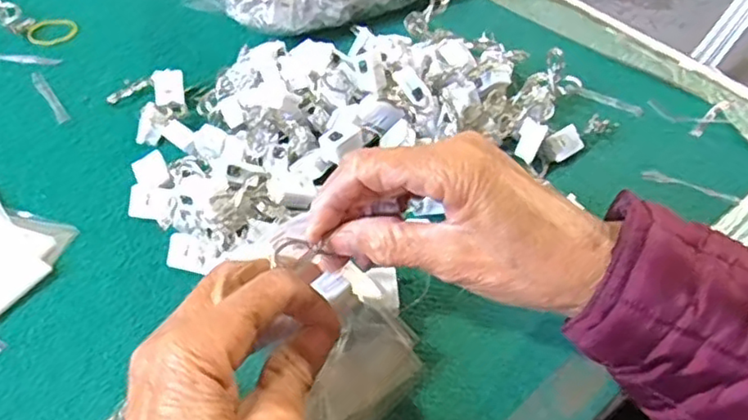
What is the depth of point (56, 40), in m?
0.536
